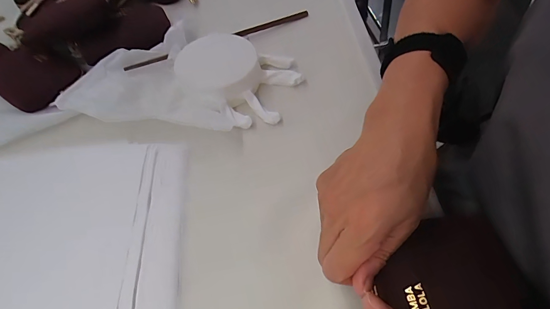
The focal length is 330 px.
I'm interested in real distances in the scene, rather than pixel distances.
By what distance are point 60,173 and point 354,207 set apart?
1.041 ft

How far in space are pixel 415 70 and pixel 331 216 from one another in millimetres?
129

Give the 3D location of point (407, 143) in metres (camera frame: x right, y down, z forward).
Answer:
(0.088, -0.007, 0.220)

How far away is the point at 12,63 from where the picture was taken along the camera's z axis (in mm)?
410

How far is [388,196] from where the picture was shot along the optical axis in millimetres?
208

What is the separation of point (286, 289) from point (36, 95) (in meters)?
0.358

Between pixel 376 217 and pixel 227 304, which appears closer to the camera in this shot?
pixel 376 217

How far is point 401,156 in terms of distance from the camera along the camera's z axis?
21.8 centimetres

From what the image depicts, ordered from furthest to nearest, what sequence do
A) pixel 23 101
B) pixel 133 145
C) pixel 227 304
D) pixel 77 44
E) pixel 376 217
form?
pixel 77 44 > pixel 23 101 > pixel 133 145 > pixel 227 304 > pixel 376 217

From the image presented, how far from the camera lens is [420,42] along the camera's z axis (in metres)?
0.270

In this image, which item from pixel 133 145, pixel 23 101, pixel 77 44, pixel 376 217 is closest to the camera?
pixel 376 217

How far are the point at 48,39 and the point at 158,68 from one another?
0.163 m

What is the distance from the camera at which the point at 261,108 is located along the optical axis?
35.2 cm

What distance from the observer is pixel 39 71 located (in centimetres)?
39.7

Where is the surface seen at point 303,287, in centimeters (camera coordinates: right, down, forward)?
(2.3, 10.7, 26.7)

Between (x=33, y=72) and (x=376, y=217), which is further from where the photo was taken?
(x=33, y=72)

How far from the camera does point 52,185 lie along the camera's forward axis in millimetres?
357

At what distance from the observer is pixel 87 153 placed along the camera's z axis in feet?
1.145

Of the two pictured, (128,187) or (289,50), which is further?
(289,50)

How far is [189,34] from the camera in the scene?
0.400m

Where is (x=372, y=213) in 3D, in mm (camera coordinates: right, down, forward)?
(61, 37, 206)

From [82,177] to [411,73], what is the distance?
1.120 feet

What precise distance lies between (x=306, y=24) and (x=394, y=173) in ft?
1.035
